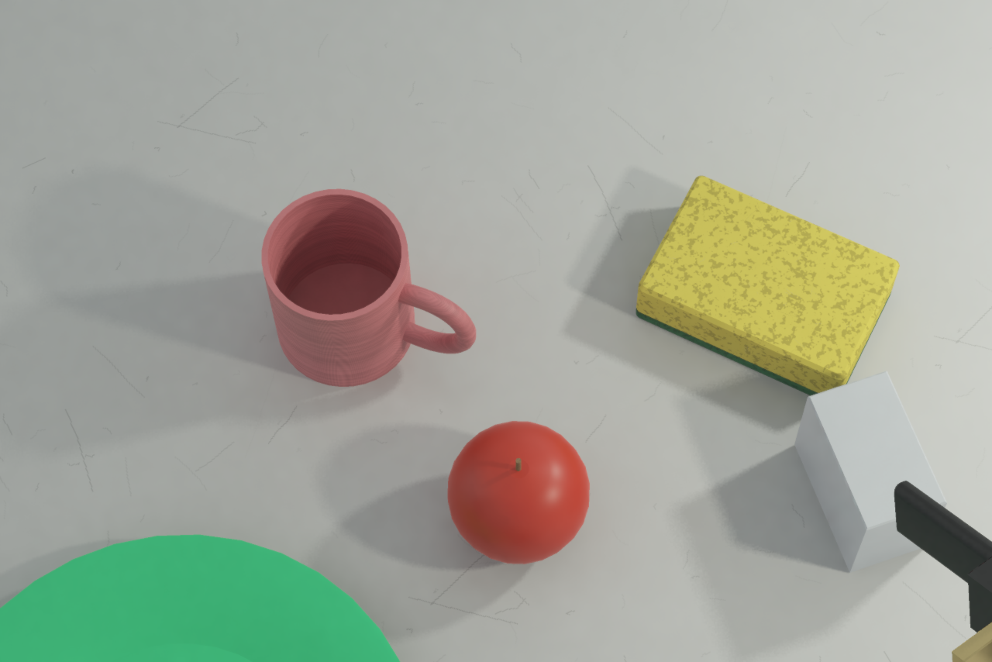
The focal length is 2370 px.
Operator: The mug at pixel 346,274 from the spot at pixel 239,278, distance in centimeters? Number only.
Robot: 5.5
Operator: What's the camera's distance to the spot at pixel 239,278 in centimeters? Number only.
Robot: 119.6
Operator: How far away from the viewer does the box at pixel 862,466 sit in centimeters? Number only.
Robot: 108.5
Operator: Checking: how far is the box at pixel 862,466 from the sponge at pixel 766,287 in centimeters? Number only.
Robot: 11.3
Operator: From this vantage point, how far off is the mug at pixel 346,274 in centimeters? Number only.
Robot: 119.2
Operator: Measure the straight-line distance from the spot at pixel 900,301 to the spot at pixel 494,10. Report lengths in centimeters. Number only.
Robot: 26.6
